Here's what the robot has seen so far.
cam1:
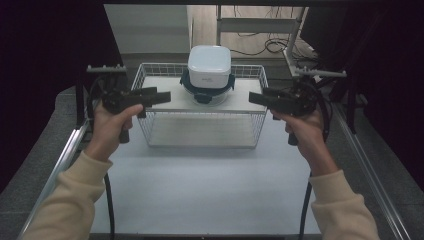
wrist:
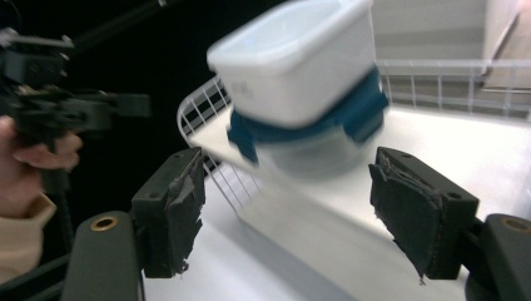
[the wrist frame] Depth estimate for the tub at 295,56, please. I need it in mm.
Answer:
~182 mm
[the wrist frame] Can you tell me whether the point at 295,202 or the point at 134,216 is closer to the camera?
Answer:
The point at 134,216
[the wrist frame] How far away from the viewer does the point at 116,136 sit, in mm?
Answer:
~1070 mm
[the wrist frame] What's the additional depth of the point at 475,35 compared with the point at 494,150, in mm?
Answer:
~1016 mm
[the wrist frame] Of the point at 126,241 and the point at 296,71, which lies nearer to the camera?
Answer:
The point at 126,241
